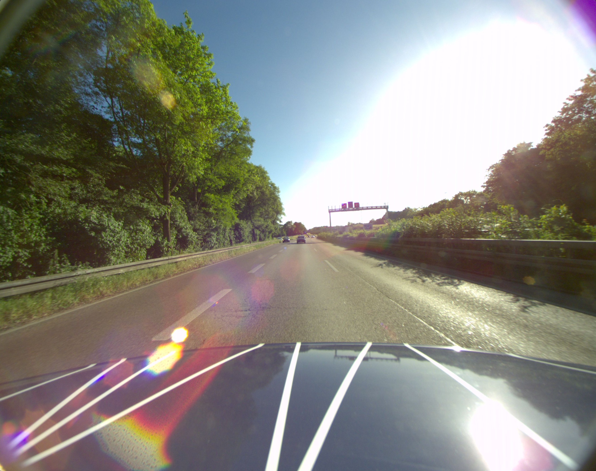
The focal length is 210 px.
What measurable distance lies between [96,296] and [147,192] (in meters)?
9.96

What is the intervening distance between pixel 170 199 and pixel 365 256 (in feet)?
46.2

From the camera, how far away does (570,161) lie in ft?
70.5

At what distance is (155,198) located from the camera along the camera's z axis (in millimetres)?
13330

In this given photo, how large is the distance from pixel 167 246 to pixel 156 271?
15.9 feet

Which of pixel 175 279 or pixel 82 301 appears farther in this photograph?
pixel 175 279

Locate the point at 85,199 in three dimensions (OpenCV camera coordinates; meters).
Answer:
(-9.75, -1.75, 9.57)

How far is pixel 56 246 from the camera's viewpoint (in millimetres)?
7835

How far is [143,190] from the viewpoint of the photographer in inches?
466

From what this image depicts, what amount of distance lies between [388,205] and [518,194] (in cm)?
2454

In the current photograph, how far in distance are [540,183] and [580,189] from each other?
12.5m

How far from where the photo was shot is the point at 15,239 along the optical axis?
6.82 meters

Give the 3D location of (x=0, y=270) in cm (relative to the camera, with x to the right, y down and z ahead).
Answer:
(-892, 98, 624)

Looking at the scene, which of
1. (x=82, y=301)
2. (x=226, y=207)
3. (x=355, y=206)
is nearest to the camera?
(x=82, y=301)

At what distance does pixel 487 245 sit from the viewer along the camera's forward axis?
724cm

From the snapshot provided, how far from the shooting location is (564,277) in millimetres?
4977

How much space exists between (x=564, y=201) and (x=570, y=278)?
34.2 meters

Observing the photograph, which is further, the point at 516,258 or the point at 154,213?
the point at 154,213

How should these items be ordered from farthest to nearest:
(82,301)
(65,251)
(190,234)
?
1. (190,234)
2. (65,251)
3. (82,301)

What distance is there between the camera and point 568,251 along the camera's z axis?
16.5 feet

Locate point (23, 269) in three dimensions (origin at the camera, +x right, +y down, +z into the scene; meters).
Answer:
(-9.20, 1.06, 6.99)

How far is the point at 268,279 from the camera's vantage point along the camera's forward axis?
8.22m

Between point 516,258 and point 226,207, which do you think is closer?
point 516,258
